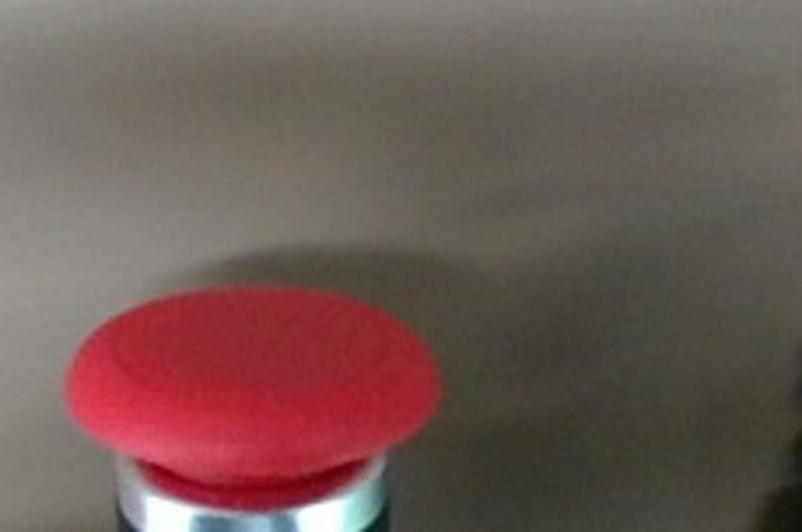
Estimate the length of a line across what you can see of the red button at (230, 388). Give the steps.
Real size: about 3.9 cm
Edge pixels: (68, 388), (439, 388)
Apparent size = 439 - 68 = 371 px
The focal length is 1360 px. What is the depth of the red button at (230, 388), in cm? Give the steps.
Depth = focal length * real size / apparent size = 1360 * 3.9 / 371 = 14.3 cm
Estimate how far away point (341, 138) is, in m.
0.190
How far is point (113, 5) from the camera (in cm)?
18.1
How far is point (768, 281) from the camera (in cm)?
20.5
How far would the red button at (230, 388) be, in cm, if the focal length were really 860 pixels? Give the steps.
Depth = focal length * real size / apparent size = 860 * 3.9 / 371 = 9.0 cm
